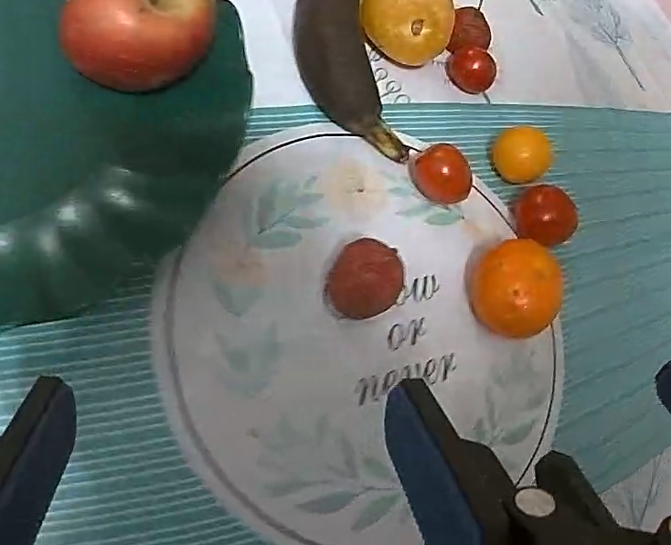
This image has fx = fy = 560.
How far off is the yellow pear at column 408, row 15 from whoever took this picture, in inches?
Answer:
10.7
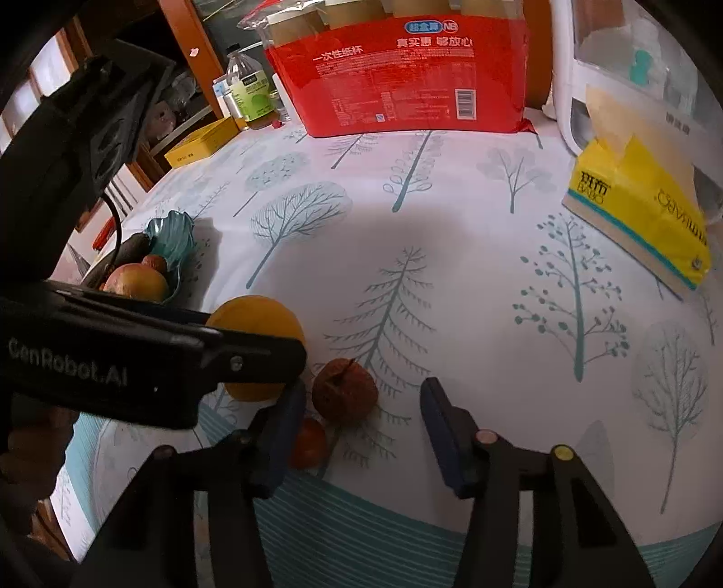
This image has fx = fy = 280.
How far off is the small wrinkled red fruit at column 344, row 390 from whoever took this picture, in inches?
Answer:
4.3
